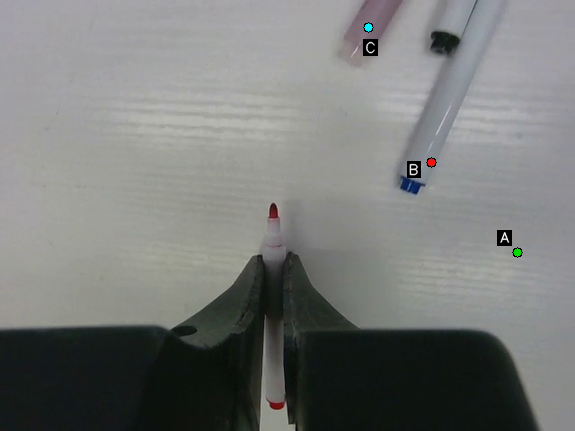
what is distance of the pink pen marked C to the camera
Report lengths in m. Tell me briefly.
Roughly 0.124 meters.
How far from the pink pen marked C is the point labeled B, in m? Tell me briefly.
Around 0.053 meters.
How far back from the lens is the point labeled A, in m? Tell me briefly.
Maybe 0.139 meters.
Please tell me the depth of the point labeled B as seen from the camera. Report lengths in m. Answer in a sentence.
That's 0.131 meters.
